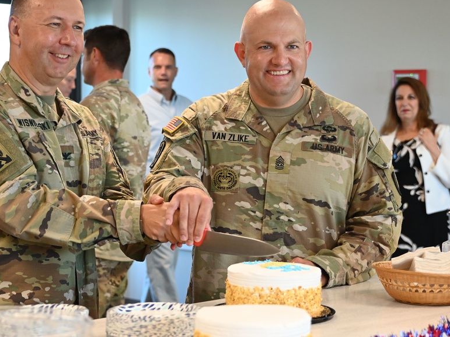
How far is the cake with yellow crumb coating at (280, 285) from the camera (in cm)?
163.5
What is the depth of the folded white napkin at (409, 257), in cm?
205.5
